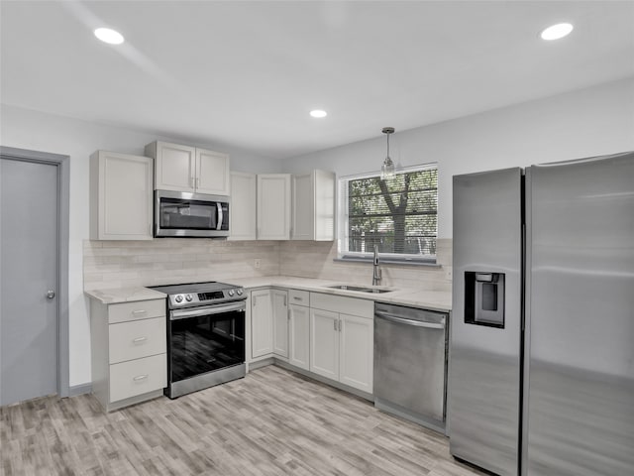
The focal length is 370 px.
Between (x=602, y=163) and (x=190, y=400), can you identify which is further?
(x=190, y=400)

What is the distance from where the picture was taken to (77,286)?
10.7 feet

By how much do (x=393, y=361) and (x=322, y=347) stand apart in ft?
2.65

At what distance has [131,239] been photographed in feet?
10.8

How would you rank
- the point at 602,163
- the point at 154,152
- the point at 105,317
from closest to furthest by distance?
the point at 602,163 → the point at 105,317 → the point at 154,152

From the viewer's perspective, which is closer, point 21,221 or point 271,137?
point 21,221

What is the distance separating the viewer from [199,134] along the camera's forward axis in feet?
12.2

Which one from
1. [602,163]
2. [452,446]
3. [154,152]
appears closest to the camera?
[602,163]

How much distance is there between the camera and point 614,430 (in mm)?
1762

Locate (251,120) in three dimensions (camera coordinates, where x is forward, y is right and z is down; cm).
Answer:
(329, -59, -106)

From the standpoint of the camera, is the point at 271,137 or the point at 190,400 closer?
the point at 190,400

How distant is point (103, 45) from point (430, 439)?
3196 mm

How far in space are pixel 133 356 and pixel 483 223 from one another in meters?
2.83

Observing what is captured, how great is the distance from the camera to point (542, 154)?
276 cm

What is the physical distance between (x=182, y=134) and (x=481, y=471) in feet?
12.2

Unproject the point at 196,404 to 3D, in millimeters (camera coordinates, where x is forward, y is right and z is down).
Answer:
(3070, -1010, 1392)

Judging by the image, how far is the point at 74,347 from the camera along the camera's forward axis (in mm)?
3254

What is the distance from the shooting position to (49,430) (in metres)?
2.64

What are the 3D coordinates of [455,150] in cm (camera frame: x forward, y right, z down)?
(326, 123, -78)

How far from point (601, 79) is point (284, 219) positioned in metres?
3.07

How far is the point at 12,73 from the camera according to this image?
7.77ft

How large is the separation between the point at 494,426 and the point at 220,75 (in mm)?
2740

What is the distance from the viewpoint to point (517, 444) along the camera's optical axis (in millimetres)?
2061
